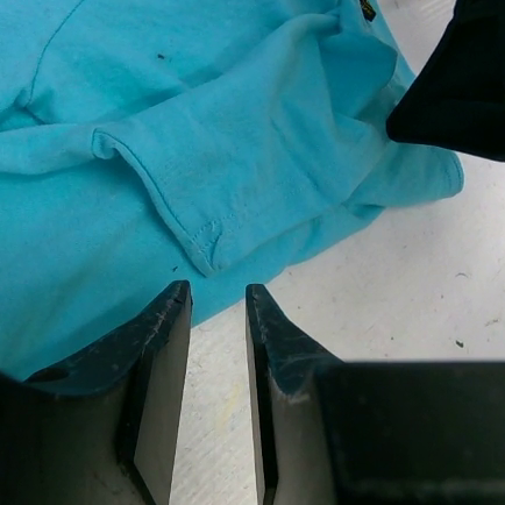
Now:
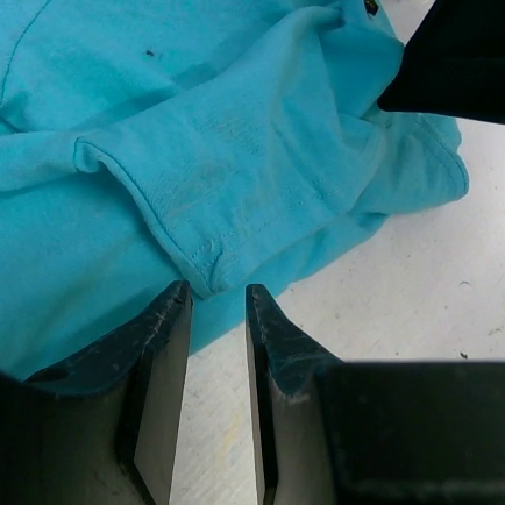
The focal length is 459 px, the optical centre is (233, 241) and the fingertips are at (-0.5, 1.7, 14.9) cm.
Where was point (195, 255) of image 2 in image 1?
[197, 235]
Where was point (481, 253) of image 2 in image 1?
[478, 246]
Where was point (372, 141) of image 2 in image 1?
[366, 138]
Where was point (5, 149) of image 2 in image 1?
[33, 138]
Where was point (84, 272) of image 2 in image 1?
[99, 248]
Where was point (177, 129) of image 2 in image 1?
[182, 123]
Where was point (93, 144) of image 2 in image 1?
[109, 134]
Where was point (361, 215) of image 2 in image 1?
[356, 206]
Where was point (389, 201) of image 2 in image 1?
[384, 195]
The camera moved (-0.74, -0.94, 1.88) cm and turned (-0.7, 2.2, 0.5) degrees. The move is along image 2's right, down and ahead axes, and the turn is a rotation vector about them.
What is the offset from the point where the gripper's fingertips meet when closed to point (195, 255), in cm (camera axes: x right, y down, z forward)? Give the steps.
Same point in image 1: (197, 235)
Lens distortion: small
Corrected for the turn = (197, 235) rotated by (0.7, -2.2, -0.5) degrees = (179, 230)
Parallax in y = 230 - 255 = -25 px
Pixels from centre = 230 - 241 = -11 px
Depth = (focal length × move down - pixels from centre × move ahead) / parallax = (459 × (-0.94) - (-11) × 1.88) / (-25) = (-431.46 - (-20.68)) / (-25) = -410.78 / (-25) = 16.4 cm
Right of the camera = (x - centre x) × depth / focal length = (195 - 233) × 16.4 / 459 = -1.4 cm
Down from the camera = (y - centre y) × depth / focal length = (255 - 241) × 16.4 / 459 = 0.5 cm
From the fingertips = (right, down, depth) - fingertips = (-1.4, 0.5, 16.4) - (-0.5, 1.7, 14.9) = (-0.9, -1.2, 1.5) cm
Between the fingers? no
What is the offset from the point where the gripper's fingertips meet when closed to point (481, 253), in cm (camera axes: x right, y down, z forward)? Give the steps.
Same point in image 1: (478, 246)
Lens distortion: small
Corrected for the turn = (478, 246) rotated by (0.7, -2.2, -0.5) degrees = (456, 238)
Parallax in x = 456 - 481 = -25 px
Pixels from centre = 456 - 233 = 223 px
Depth = (focal length × move right - pixels from centre × move ahead) / parallax = (459 × (-0.74) - 223 × 1.88) / (-25) = (-339.66 - 419.24) / (-25) = -758.9 / (-25) = 30.4 cm
Right of the camera ≈ 16.6 cm
Down from the camera ≈ 0.8 cm
From the fingertips = (right, down, depth) - fingertips = (16.6, 0.8, 30.4) - (-0.5, 1.7, 14.9) = (17.1, -0.9, 15.5) cm
Between the fingers? no
